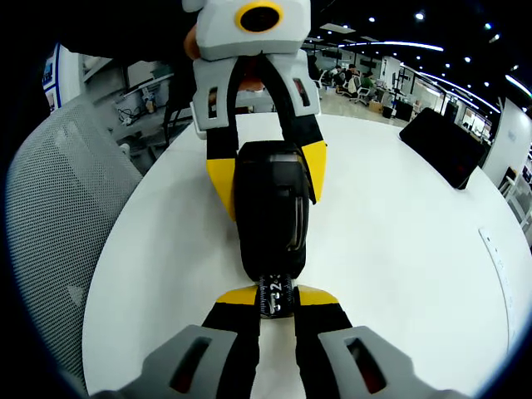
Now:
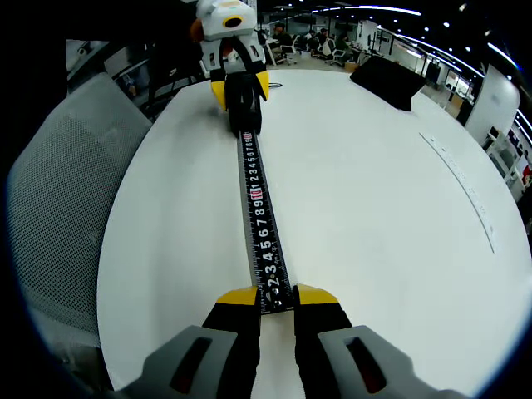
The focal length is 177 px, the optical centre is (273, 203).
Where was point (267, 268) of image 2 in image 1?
moved
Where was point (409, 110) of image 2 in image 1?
[464, 187]
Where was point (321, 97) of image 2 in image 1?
[377, 174]
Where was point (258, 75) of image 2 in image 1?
[305, 149]
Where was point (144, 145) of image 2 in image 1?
[121, 217]
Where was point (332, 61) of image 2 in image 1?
[357, 100]
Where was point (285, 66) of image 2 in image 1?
hidden
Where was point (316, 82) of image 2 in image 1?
[363, 141]
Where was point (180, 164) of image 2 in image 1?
[158, 299]
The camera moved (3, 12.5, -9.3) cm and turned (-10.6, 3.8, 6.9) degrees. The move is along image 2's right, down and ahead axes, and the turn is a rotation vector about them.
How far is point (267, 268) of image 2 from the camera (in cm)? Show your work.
Match in image 1: it moved, so can't triangulate
Depth ≈ 12.5 cm
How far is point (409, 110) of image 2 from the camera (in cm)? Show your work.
Match in image 1: (464, 187)
Lens distortion: too large to triangulate
Depth ≈ 32.6 cm
